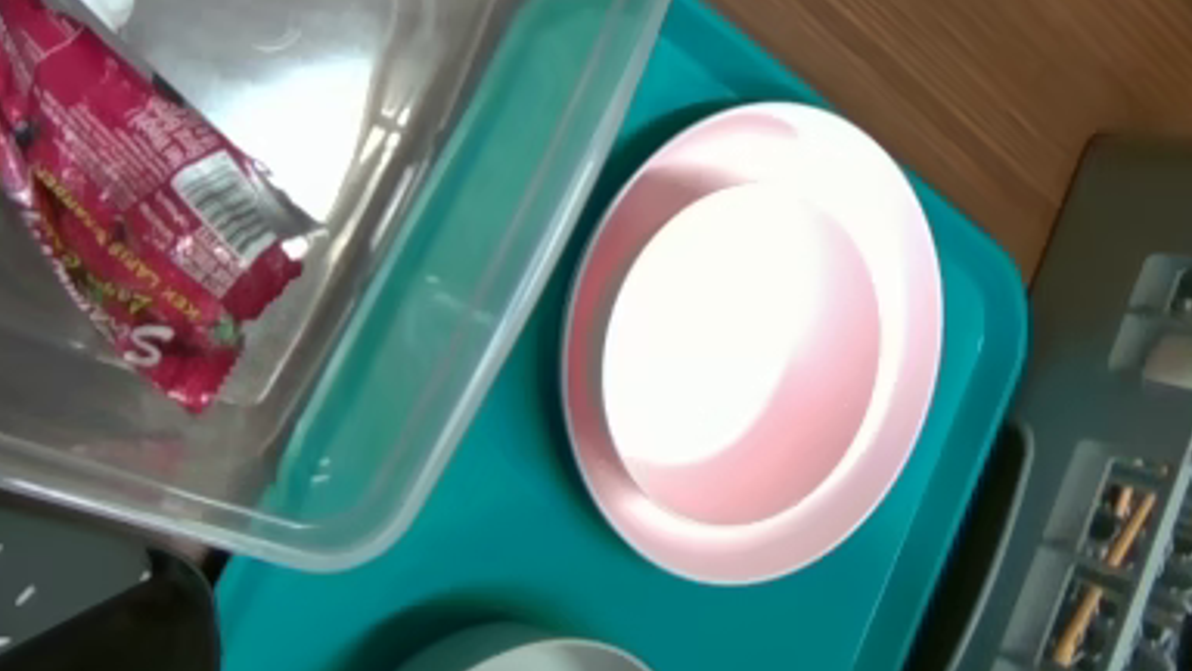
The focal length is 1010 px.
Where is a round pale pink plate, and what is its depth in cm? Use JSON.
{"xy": [765, 144], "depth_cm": 38.6}
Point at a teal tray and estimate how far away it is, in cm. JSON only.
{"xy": [777, 657], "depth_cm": 43.7}
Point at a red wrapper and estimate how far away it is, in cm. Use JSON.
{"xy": [150, 203], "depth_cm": 26.1}
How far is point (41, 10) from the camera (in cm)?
22.2
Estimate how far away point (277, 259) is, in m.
0.288
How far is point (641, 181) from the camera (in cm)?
36.0
